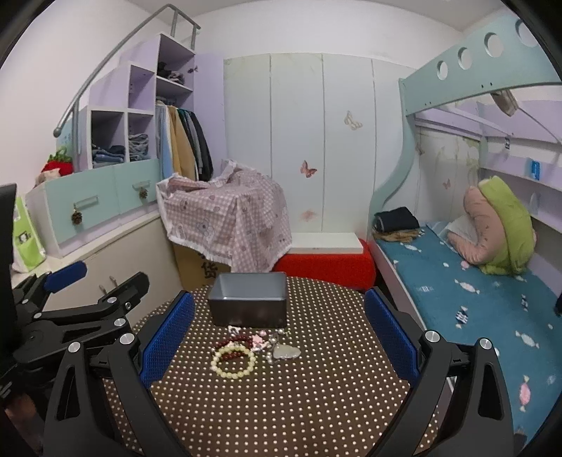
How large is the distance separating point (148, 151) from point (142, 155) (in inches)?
2.43

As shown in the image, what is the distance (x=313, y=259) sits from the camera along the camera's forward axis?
1.436m

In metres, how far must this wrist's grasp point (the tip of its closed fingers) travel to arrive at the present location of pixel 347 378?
0.246

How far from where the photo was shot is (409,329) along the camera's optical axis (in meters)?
0.074

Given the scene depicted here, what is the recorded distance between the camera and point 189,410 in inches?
8.34

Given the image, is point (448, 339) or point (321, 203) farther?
point (321, 203)

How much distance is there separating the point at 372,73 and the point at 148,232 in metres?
1.887

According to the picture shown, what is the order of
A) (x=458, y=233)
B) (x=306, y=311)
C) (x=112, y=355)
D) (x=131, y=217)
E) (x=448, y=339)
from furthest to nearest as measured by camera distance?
(x=458, y=233)
(x=131, y=217)
(x=448, y=339)
(x=306, y=311)
(x=112, y=355)

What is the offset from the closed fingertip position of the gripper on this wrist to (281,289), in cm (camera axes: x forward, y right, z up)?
(25.9, 0.7, -6.4)

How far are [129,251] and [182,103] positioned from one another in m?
1.291

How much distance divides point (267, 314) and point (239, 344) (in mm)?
75

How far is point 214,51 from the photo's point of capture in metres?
1.241

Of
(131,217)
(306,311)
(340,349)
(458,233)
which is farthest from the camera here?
(458,233)

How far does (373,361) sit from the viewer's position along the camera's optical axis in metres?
0.282

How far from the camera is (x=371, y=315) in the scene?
10.3 cm

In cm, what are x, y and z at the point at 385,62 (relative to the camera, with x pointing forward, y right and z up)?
(116.9, 87.1, 138.4)

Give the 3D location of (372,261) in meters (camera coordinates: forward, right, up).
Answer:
(1.406, 0.666, -0.192)

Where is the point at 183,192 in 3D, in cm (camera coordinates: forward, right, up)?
(107.2, -49.8, 22.2)

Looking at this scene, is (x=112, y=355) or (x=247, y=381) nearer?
(x=112, y=355)

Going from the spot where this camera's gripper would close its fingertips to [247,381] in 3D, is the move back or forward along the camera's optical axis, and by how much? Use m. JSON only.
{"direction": "forward", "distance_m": 0.140}

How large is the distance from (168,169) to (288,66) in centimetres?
119.0

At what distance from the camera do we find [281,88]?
1.393 meters

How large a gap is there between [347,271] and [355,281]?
0.115 metres

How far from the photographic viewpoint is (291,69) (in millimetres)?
1325

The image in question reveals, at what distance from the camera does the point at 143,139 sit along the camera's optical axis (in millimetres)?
1012

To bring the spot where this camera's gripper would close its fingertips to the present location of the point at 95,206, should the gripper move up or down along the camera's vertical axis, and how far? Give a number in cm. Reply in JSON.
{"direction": "up", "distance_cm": 15.5}

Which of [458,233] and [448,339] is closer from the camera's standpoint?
[448,339]
